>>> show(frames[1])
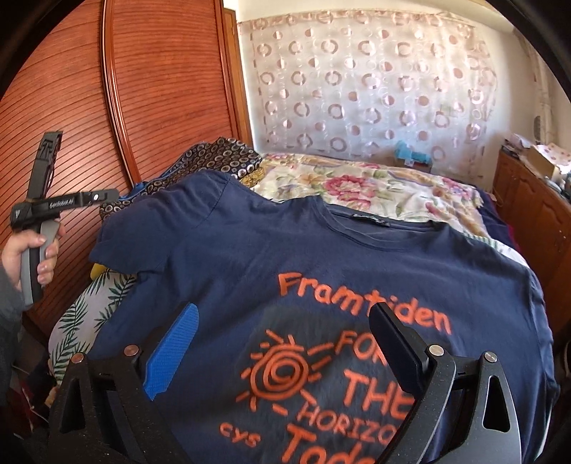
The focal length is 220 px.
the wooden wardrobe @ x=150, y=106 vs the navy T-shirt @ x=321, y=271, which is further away The wooden wardrobe is further.
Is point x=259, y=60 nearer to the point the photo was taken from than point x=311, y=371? no
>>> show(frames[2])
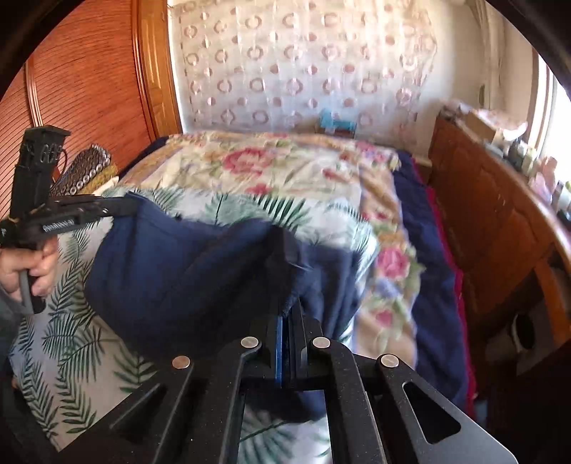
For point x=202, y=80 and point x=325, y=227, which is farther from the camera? Point x=202, y=80 is the more distant one.
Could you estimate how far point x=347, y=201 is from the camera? Roughly 77.4 cm from the viewpoint.
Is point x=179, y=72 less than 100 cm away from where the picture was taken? no
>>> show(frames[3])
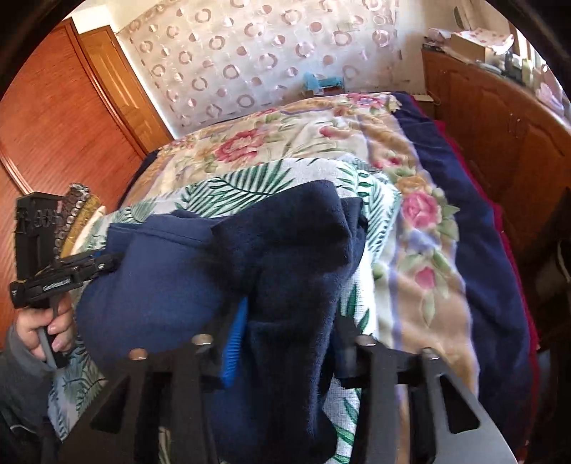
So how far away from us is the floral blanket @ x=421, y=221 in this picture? Roughly 45.4 cm from the viewpoint.
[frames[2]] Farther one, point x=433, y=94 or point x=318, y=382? Point x=433, y=94 is the more distant one.
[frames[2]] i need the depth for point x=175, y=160 Close to 100.1 cm.
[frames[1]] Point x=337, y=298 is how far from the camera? The depth is 19.6 cm.
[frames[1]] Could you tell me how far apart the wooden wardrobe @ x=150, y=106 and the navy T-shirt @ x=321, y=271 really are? I'd say 95.2 cm.
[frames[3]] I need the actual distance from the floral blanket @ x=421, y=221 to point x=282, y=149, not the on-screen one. It's about 57.3 cm.
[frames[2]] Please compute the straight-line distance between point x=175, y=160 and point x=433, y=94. ~193.5 cm
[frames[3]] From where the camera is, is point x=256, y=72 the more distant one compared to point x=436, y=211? yes
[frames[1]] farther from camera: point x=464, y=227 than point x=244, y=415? yes
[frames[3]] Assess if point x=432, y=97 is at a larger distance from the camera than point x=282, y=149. yes
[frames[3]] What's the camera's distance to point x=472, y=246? That's 36.6 cm.
